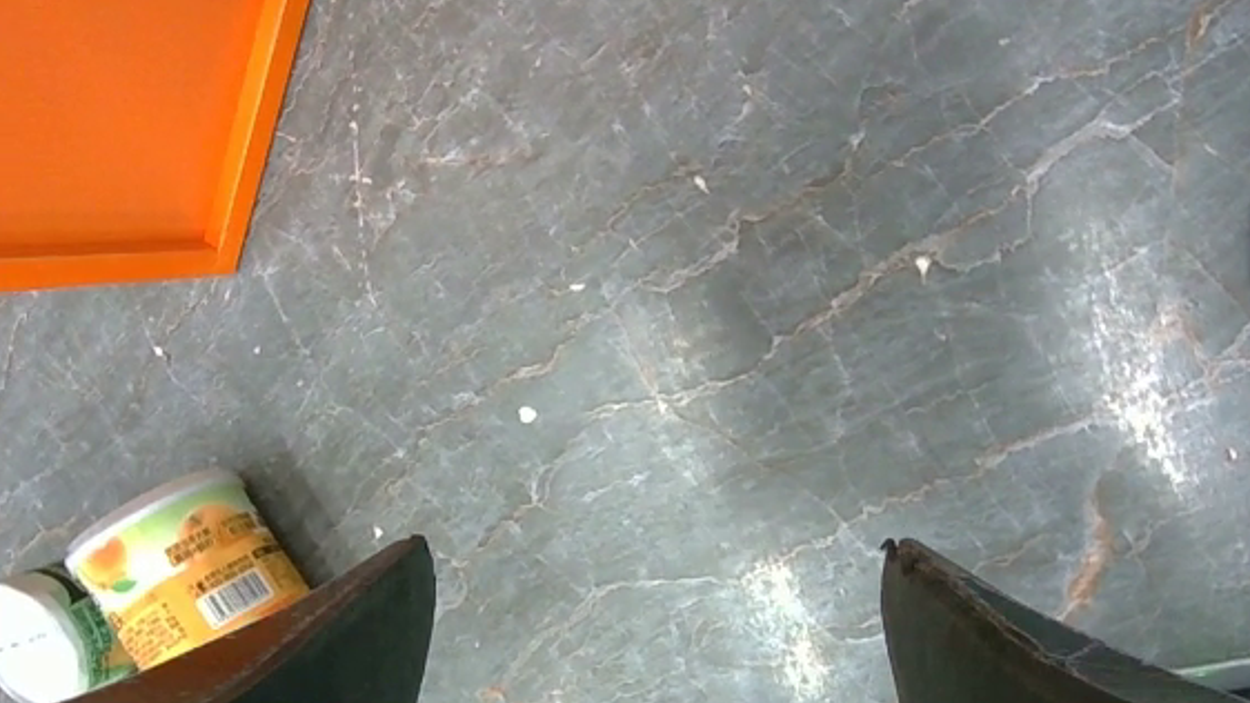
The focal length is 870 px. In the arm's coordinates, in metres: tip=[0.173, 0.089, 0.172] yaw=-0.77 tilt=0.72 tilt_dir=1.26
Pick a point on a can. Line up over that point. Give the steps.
Can: at (183, 568)
Going straight down, the gripper lands at: (831, 407)
Offset right in the image ≈ -0.245 m
Offset up in the image ≈ -0.073 m
Image right, in the arm's axes = (cos(yaw), sin(yaw)) = (cos(-0.77), sin(-0.77)) = (0.718, -0.696)
Image up, in the arm's axes = (-sin(yaw), cos(yaw)) = (0.696, 0.718)
Move = offset right · image right + offset up · image up = -0.245 · (0.718, -0.696) + (-0.073) · (0.696, 0.718) = (-0.227, 0.118) m
Goal = tip + move = (0.173, 0.089) + (-0.227, 0.118) = (-0.054, 0.207) m
Length of the move = √((-0.227)² + 0.118²) = 0.256 m
Lined up already (within 0.02 m)? 0.256 ≥ 0.02, so no
